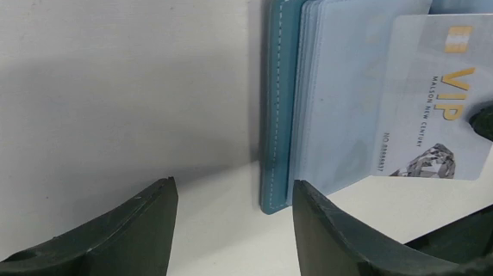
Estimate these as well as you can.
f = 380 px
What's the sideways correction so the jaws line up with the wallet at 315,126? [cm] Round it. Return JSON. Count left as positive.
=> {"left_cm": -3}
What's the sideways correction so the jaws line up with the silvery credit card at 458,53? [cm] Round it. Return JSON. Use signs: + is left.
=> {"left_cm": -9}
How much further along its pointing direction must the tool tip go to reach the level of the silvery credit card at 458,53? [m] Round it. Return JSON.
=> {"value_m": 0.05}
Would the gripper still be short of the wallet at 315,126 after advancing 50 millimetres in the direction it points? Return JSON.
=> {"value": false}
